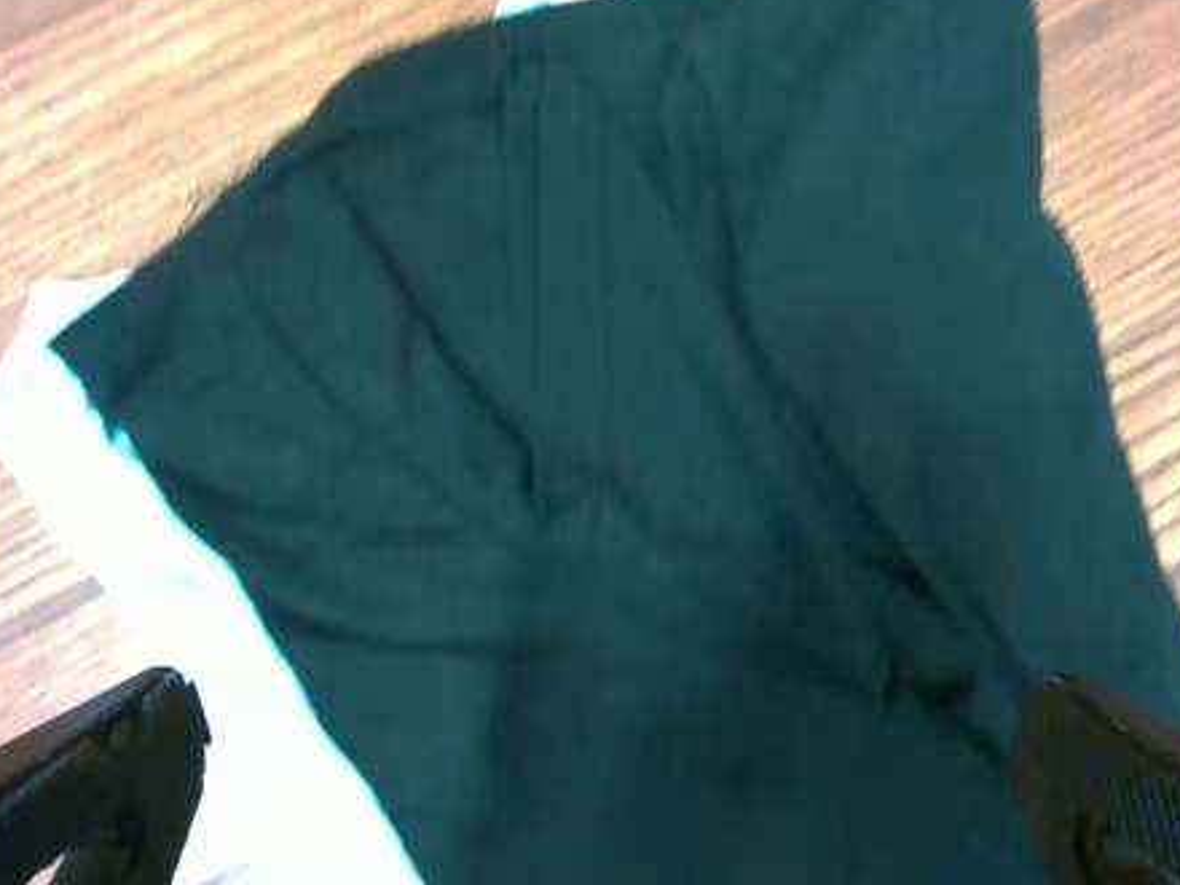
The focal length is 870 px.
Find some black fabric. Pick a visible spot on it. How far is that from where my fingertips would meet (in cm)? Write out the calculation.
Where the fingertips would meet: at (604, 718), depth ≈ 9.5 cm
Black fabric: at (599, 376), depth ≈ 23.0 cm
Forward = object depth − fingertip depth = 23.0 − 9.5 = 13.5 cm
Right of the fingertips ≈ -0.2 cm
Down from the fingertips ≈ -4.1 cm
Total distance = √(forward² + right² + down²) = √(13.5² + (-0.2)² + (-4.1)²) = 14.1 cm
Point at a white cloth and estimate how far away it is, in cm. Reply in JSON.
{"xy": [288, 827], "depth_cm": 21.7}
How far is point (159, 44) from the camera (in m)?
0.271
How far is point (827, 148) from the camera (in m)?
0.243
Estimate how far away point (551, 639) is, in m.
0.218
